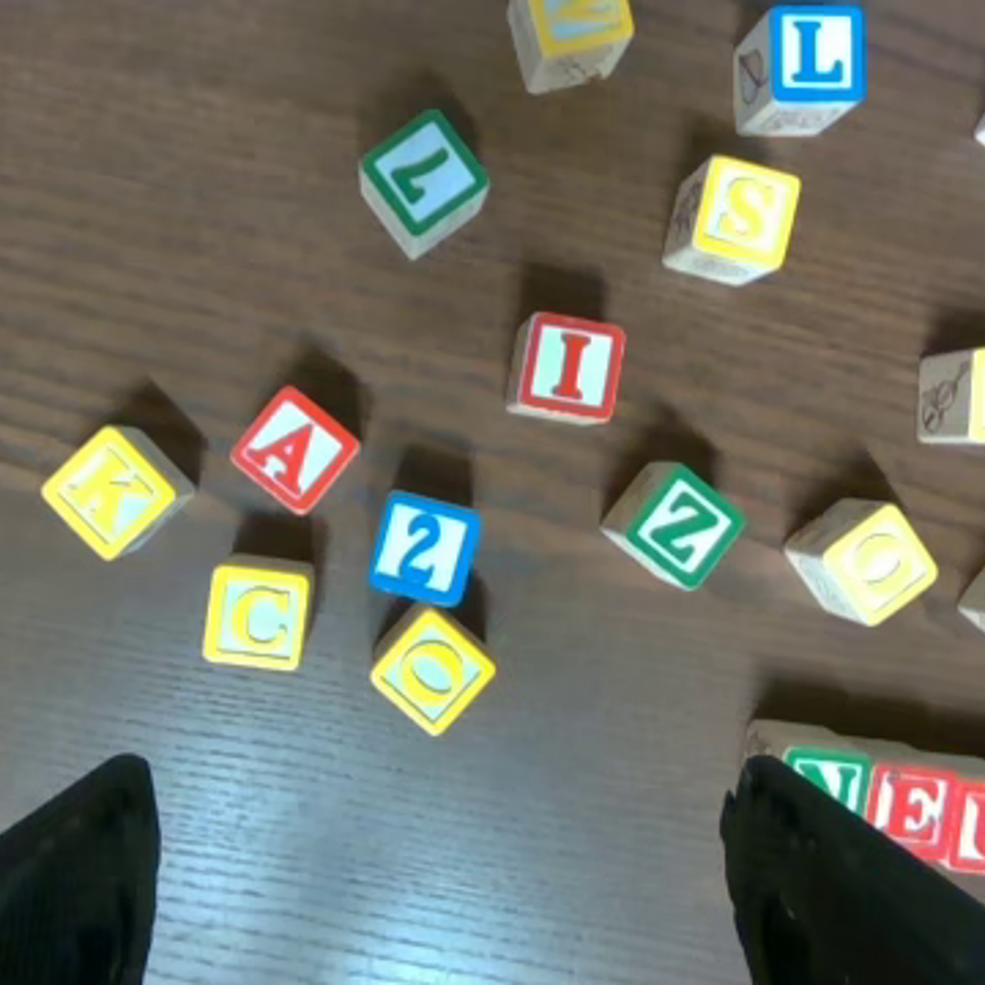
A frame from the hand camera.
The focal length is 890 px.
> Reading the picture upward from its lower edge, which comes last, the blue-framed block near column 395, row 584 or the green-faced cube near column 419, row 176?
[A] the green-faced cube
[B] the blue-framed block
[A]
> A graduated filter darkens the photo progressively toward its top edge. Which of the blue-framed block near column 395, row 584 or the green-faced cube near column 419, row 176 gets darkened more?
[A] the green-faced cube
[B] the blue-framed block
[A]
